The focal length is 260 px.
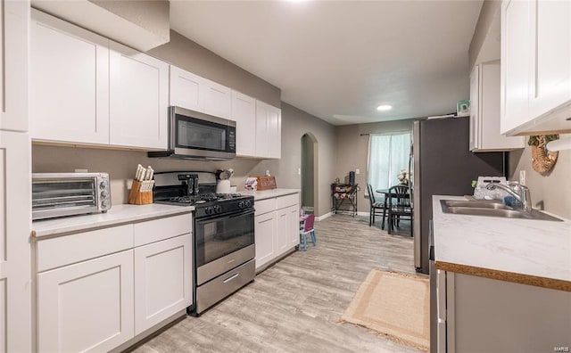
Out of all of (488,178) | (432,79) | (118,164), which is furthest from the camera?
(432,79)

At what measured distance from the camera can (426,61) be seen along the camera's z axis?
2992mm

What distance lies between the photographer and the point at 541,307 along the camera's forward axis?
79 centimetres

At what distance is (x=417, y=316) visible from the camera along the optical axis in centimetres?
211

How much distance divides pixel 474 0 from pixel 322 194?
4668 mm

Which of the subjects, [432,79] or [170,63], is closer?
[170,63]

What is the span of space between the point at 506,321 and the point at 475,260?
19cm

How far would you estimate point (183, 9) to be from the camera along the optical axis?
2051mm

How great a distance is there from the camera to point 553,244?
1021 mm

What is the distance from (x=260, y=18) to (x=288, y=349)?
2510 mm

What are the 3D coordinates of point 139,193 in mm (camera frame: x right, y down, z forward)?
(-1202, 143, 2141)

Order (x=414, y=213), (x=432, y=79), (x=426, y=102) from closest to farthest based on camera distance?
(x=414, y=213) < (x=432, y=79) < (x=426, y=102)

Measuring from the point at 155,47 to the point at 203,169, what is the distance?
1.27 m

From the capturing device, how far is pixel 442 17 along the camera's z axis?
2141mm

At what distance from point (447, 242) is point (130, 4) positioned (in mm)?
2296

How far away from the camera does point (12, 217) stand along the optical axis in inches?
47.8

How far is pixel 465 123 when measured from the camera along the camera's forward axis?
9.20 ft

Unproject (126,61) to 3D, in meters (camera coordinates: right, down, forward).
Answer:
(-1.18, -0.86, 1.93)

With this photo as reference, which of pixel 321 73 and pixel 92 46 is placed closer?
pixel 92 46

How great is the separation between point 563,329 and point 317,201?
528cm

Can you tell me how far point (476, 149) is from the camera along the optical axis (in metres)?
2.32

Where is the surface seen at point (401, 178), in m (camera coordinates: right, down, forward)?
(2.38, 0.05, 5.34)

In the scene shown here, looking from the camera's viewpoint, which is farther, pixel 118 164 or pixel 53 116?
pixel 118 164
